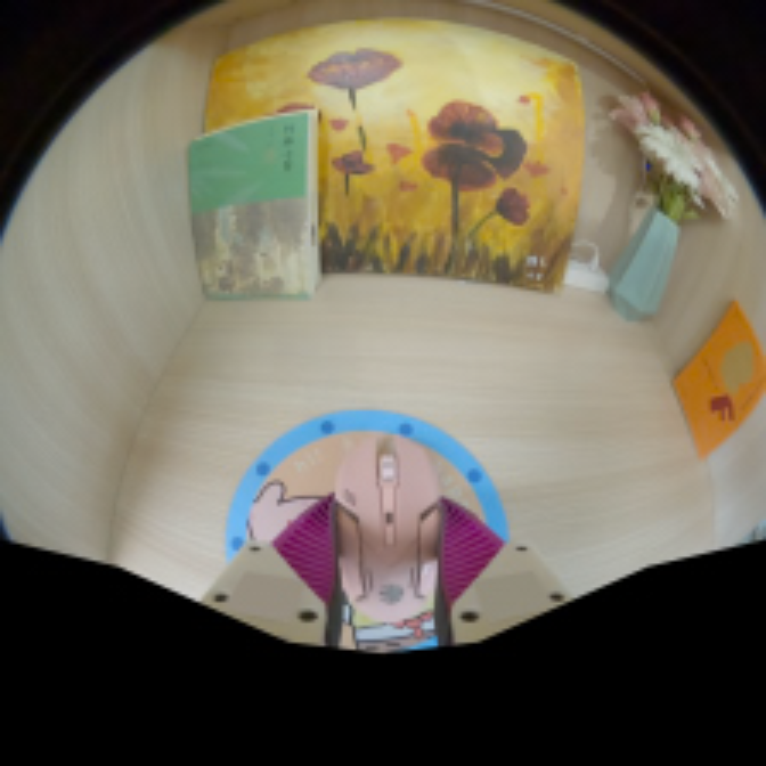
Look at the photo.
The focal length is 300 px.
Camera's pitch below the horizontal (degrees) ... 53°
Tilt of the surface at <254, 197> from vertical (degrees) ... 13°
